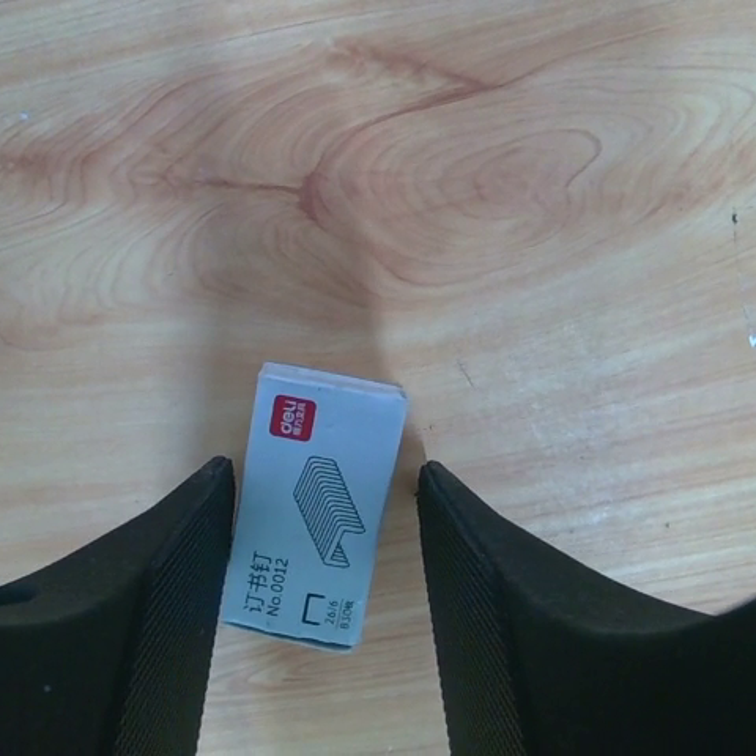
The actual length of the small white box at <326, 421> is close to 5.7 cm.
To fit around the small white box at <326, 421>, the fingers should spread 2.8 cm.
